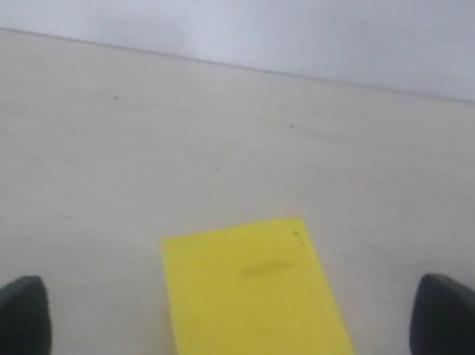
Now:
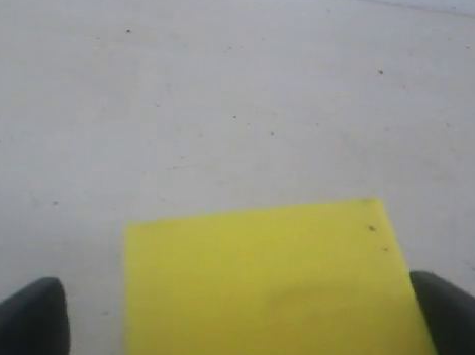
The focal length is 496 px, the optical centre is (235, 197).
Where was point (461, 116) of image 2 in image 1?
[342, 156]
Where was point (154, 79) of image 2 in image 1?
[134, 132]
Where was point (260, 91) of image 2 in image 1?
[207, 139]
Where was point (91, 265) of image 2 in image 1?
[92, 253]
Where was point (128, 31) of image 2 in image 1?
[117, 98]
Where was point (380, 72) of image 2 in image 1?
[292, 126]
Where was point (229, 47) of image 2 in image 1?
[187, 110]
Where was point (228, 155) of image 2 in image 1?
[184, 183]
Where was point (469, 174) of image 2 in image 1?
[343, 194]
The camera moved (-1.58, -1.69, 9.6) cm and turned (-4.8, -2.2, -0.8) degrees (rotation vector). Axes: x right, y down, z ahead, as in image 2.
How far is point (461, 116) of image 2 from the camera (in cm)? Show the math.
Match in image 1: (342, 156)
Lens distortion: small
With the camera's turn undone = (342, 156) rotated by (4.8, 2.2, 0.8) degrees = (364, 115)
Disparity in x = 364 - 461 = -97 px
Pixels from centre = 364 - 235 = 129 px
Depth = (focal length * move right - pixels from centre * move ahead) / disparity = (496 * (-1.58) - 129 * 9.6) / (-97) = (-783.68 - 1238.4) / (-97) = -2022.08 / (-97) = 20.8 cm
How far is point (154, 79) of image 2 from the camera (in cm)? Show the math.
Match in image 1: (134, 132)
Lens distortion: small
With the camera's turn undone = (134, 132) rotated by (4.8, 2.2, 0.8) degrees = (154, 88)
Disparity in y = 88 - 79 = 9 px, too small to triangulate
Estimated depth ~ 22.1 cm
